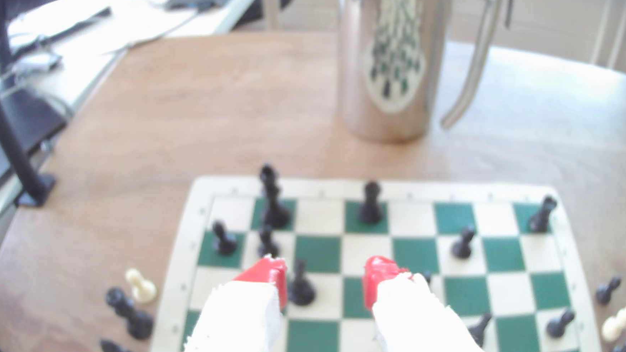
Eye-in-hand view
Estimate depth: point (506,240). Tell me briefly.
31.0 centimeters from the camera.
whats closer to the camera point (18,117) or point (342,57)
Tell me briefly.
Point (342,57) sits closer.
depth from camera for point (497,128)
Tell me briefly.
That's 39.3 centimeters.
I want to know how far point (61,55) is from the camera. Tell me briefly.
The depth is 50.9 centimeters.
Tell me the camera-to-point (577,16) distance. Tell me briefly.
Its depth is about 120.1 centimeters.
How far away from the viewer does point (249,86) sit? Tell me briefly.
About 44.0 centimeters from the camera.
